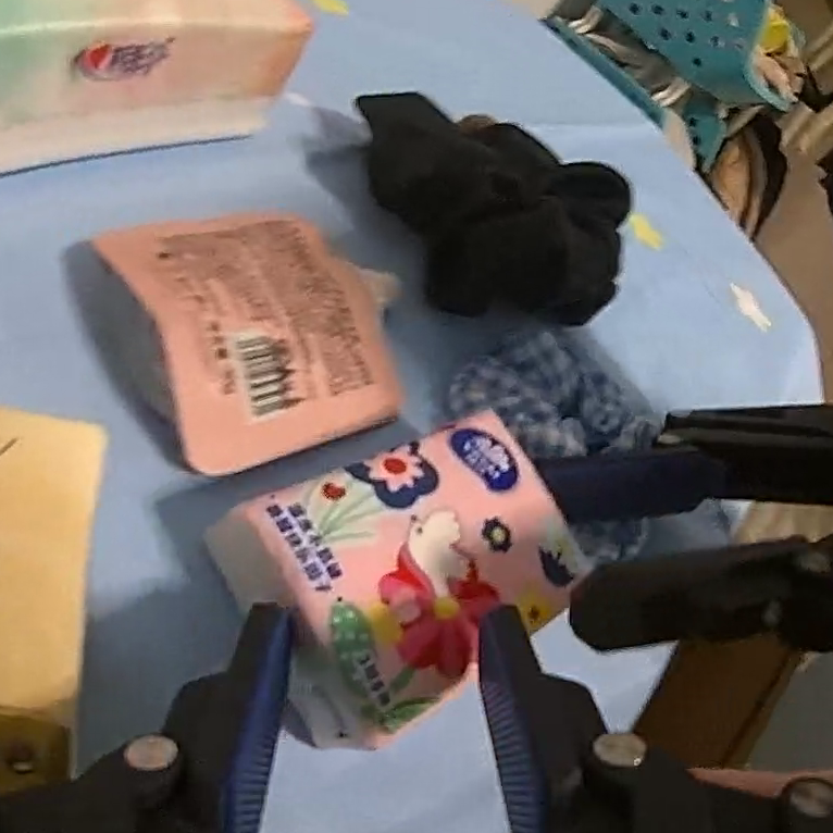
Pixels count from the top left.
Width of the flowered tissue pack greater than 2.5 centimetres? yep
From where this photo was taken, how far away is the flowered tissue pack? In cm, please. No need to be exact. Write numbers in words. thirteen centimetres
